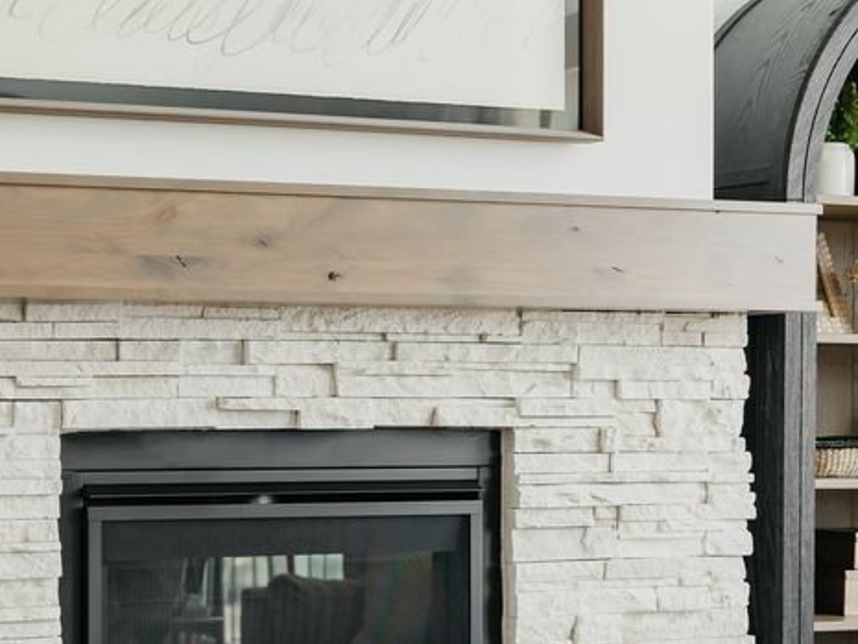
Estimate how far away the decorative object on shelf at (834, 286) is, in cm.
445.7
